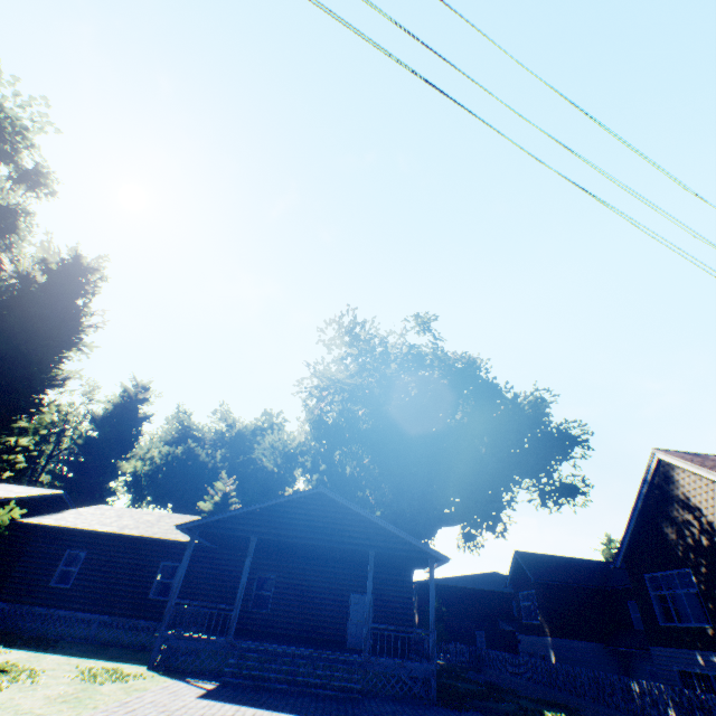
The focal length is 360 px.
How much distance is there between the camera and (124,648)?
16.5m

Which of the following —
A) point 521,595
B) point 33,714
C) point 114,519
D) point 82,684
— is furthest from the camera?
point 521,595

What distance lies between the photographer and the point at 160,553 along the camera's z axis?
18.9 meters

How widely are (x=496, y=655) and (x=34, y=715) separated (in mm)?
31194

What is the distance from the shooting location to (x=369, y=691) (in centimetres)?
1329

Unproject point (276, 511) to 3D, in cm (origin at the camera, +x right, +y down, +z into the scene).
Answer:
(-355, 674, 1569)

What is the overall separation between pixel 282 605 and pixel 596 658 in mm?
22765

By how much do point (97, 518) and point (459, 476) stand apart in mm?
29020

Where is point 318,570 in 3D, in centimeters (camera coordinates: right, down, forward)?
(-208, 1112, 1878)

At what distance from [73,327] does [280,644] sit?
587 inches

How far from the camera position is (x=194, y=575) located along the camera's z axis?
1836 cm

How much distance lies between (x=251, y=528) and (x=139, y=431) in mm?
35756

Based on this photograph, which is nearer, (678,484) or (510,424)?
(678,484)

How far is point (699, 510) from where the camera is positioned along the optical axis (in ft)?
50.6

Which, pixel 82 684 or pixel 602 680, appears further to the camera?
pixel 602 680

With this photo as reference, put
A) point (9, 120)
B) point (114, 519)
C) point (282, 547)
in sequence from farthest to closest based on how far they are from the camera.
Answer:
1. point (9, 120)
2. point (114, 519)
3. point (282, 547)

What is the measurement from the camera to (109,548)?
18859mm

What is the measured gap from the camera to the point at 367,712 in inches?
405

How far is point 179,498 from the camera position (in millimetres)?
54250

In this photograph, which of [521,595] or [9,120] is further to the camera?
[9,120]

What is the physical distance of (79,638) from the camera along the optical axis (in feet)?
55.0

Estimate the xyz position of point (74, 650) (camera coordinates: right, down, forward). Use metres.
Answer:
(-11.38, 11.73, 14.36)

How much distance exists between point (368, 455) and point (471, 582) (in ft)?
101
